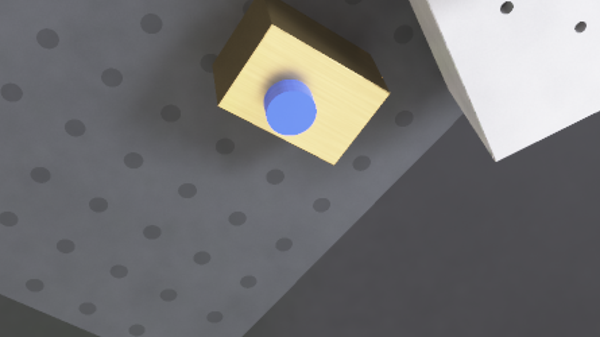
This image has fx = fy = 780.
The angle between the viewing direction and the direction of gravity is 34 deg.
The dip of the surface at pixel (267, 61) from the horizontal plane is 0 deg.
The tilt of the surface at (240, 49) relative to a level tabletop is 90 deg.
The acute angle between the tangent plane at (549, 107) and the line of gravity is 90 deg.
